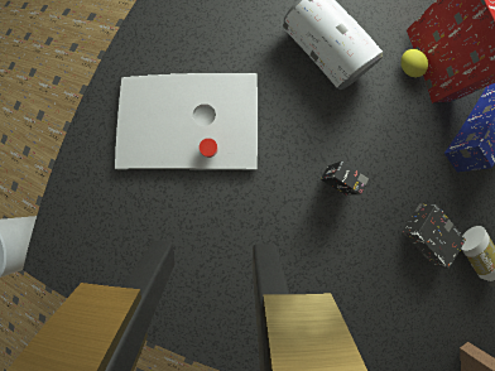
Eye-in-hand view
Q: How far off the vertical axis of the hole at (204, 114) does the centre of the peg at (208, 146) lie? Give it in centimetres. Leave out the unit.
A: 4
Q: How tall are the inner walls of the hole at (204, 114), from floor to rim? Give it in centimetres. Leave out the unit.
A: 1
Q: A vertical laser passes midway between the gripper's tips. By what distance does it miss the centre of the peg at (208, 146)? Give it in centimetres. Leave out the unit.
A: 8
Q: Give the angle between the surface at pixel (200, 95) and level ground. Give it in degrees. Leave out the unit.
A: 0
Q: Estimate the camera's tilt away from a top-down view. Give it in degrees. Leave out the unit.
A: 3
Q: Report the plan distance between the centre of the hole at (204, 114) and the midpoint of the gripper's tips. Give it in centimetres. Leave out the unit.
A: 13
